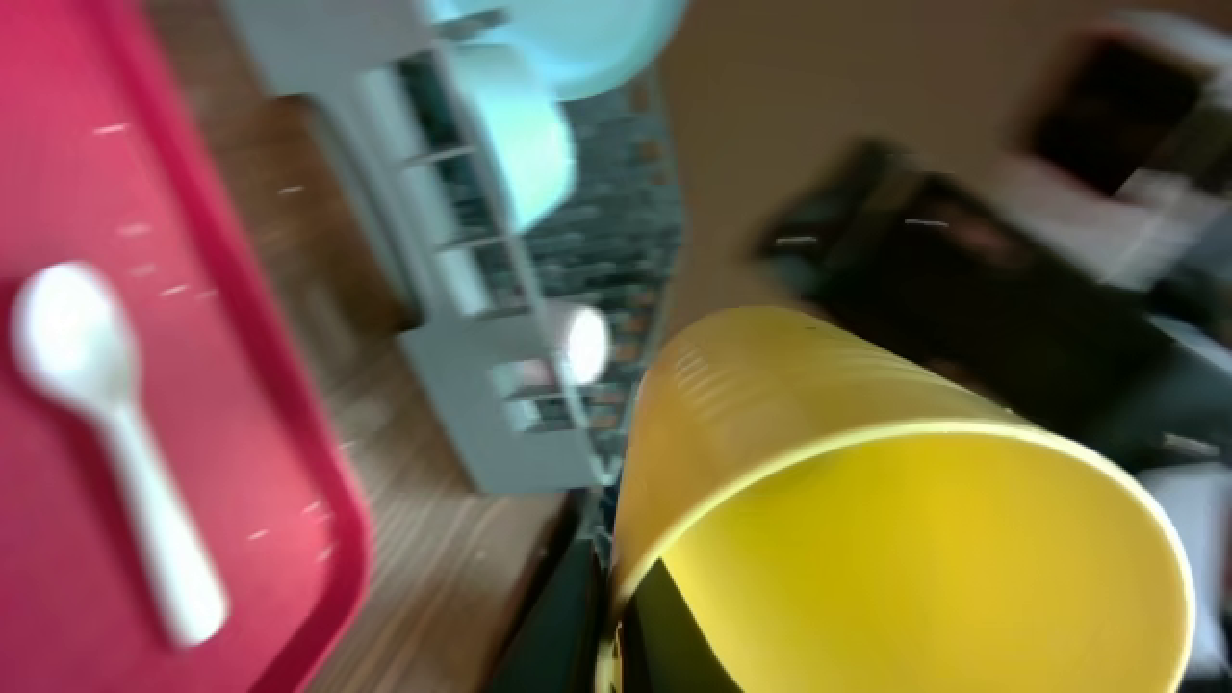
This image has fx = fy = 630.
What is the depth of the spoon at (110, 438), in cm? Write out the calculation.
Real size ≈ 15.4 cm
Edges: (43, 269), (193, 643)
Size in pixels = √((193 − 43)² + (643 − 269)²) = 403 px
Depth = focal length × real size / size in pixels = 630 × 15.4 / 403 = 24.1 cm
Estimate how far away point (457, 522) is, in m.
0.456
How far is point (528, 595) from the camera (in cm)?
54.8
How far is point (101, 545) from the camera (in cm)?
23.0
